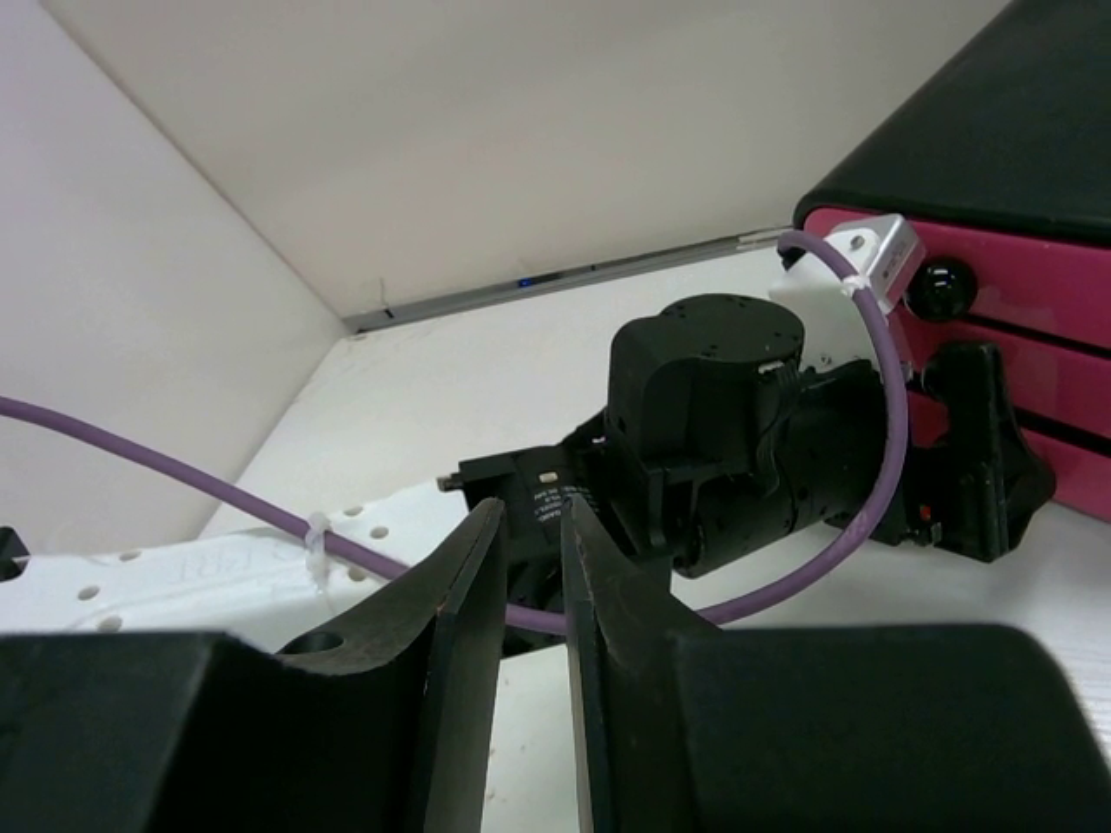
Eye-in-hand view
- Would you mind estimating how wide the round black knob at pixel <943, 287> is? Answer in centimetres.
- 3 cm
